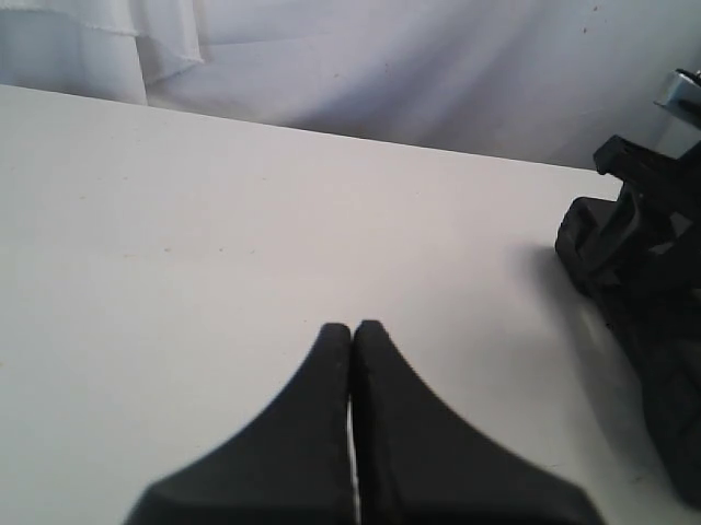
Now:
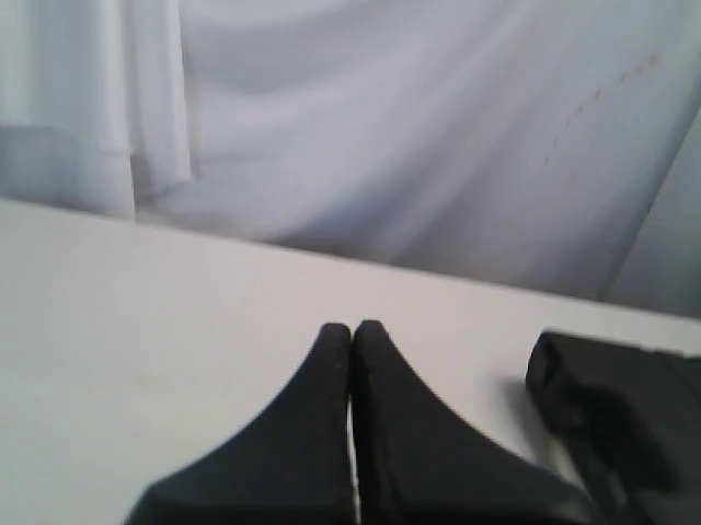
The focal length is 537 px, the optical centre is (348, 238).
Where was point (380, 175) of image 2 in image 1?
[401, 47]
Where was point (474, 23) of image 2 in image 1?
out of view
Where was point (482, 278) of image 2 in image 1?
[509, 157]
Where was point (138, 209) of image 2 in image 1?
[149, 93]
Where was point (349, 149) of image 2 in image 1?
[367, 18]
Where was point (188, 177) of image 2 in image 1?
[198, 60]
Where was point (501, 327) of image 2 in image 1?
[529, 200]
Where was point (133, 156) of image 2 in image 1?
[138, 39]
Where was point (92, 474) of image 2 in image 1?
[124, 340]
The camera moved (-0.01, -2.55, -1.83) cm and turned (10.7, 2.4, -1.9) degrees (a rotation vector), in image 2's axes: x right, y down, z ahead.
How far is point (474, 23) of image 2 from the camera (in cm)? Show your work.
Match in image 1: out of view, so can't triangulate
Depth ≈ 78.2 cm
